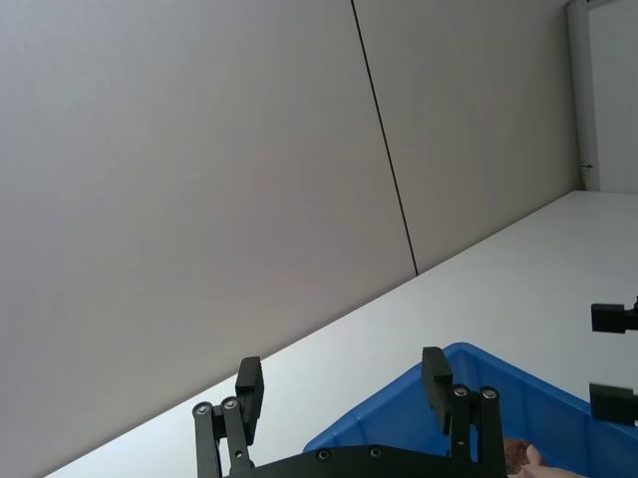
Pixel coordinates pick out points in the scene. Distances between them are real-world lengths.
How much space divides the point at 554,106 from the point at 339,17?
456mm

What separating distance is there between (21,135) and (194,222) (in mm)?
192

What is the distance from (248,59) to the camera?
487 mm

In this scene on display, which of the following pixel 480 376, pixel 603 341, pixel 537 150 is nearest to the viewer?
pixel 480 376

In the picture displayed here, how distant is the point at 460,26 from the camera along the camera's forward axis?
610 mm

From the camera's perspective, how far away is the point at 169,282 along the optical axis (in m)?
0.473

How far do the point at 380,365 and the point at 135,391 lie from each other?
0.298 metres

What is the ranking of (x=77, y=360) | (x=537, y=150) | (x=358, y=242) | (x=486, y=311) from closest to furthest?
(x=77, y=360)
(x=486, y=311)
(x=358, y=242)
(x=537, y=150)

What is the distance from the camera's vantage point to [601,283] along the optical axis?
49.9 centimetres

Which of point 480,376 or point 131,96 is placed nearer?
point 480,376

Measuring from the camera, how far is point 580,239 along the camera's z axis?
61.8 cm

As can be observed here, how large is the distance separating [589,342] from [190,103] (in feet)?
1.695

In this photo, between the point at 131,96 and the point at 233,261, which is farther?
the point at 233,261

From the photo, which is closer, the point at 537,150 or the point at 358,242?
the point at 358,242

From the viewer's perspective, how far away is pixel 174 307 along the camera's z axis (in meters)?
0.480

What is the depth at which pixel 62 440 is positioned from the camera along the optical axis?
441 millimetres

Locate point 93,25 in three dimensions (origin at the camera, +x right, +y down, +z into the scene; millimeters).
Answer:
(-240, -219, 410)

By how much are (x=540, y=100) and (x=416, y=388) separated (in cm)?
62.1

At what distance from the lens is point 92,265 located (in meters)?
0.430

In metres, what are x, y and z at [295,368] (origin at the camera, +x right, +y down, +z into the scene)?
(-0.032, 0.176, 0.506)

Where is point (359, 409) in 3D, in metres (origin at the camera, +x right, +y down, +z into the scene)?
(0.031, 0.140, 0.310)

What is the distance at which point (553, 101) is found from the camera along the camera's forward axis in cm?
72.0

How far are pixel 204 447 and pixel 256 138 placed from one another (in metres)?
0.413
